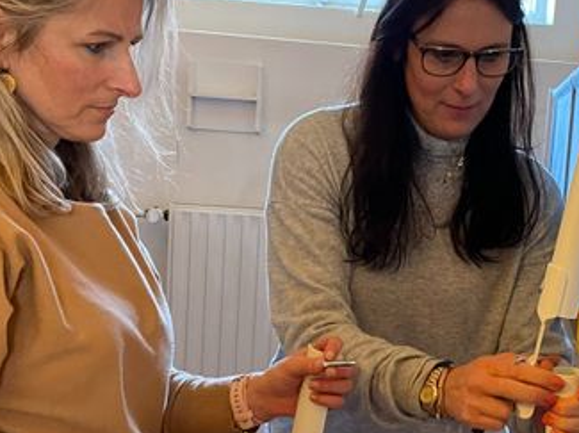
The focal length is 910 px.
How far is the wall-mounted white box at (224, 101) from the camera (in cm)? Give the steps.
Edges: (186, 97), (263, 97)
Actual size ≈ 19.4 cm
Size in the image = 263 − 186 = 77 px
Distance = focal length × actual size ÷ size in the image = 910 × 19.4 ÷ 77 = 229.3 cm
